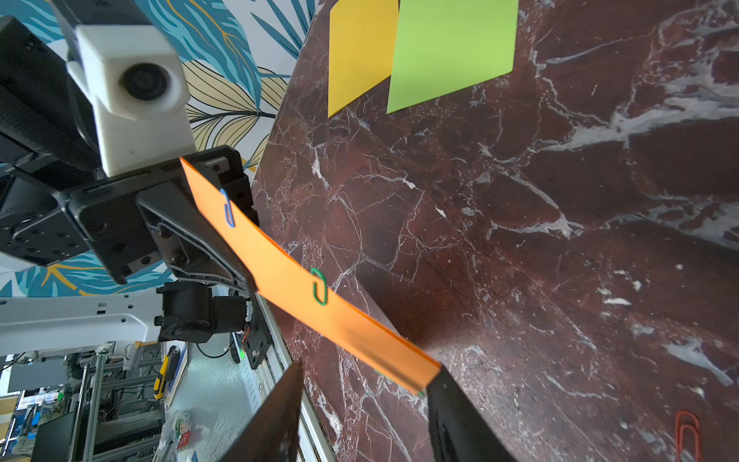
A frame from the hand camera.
- What is the depth value of the spot at pixel [186, 275]? [meters]
- ~0.178 metres.
- How far is the spot at pixel [198, 353] from where the picture was taken? [meters]
- ~0.666 metres.
- Is the gap between the camera and the spot at pixel [54, 152] smaller than 0.38 metres? Reply YES or NO.
- YES.
- closest to cam between the spot at pixel [488, 205] and the spot at pixel [587, 324]?
- The spot at pixel [587, 324].
- Check: the spot at pixel [592, 267] nearer than 0.3 metres to camera? Reply YES or NO.
- YES.
